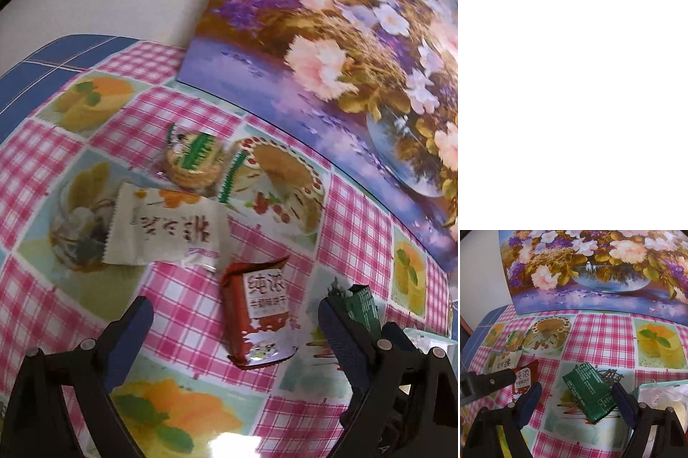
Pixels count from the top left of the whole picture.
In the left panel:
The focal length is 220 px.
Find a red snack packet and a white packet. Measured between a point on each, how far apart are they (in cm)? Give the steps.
Red snack packet: at (257, 311), depth ≈ 13.6 cm
White packet: at (163, 228), depth ≈ 14.3 cm
Gap across the image ≈ 8.2 cm
Depth gap = 14.3 - 13.6 = 0.7 cm
Distance = sqrt(gap across the image^2 + depth gap^2) = sqrt(8.2^2 + 0.7^2) = 8.2 cm
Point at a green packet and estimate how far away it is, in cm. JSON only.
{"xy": [364, 309], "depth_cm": 16.1}
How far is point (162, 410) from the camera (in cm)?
11.4
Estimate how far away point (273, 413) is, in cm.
13.4
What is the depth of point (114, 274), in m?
0.14
